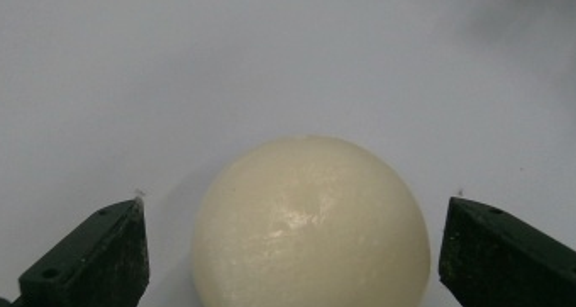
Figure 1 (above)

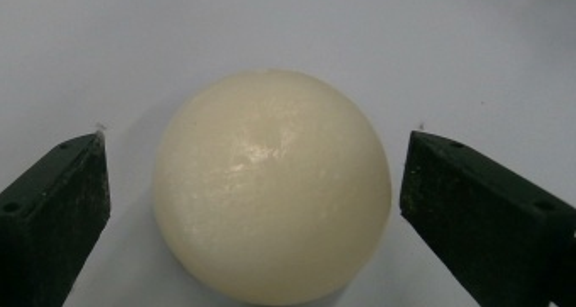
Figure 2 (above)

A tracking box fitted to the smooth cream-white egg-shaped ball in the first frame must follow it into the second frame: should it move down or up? up
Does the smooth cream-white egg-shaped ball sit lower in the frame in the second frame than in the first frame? no
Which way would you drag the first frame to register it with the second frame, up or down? up
